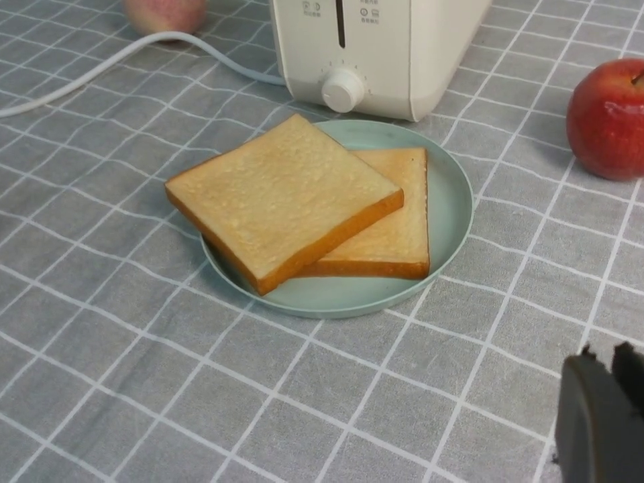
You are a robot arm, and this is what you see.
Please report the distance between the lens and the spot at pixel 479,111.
49.7cm.
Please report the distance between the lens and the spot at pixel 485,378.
33.0cm.
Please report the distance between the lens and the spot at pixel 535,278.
37.2cm.
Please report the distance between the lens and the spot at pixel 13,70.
62.9cm.
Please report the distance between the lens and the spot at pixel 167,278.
41.1cm.
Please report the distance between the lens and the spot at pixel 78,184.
48.6cm.
